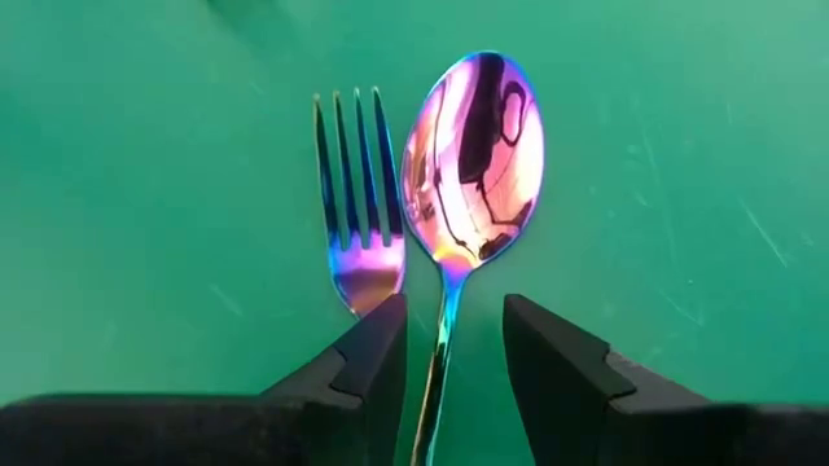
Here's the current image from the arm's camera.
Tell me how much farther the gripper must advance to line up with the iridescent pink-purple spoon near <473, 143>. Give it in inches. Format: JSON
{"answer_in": 1.0}

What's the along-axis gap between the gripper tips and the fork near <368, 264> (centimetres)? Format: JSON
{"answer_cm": 1.5}

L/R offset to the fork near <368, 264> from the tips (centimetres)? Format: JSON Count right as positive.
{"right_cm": -2.5}

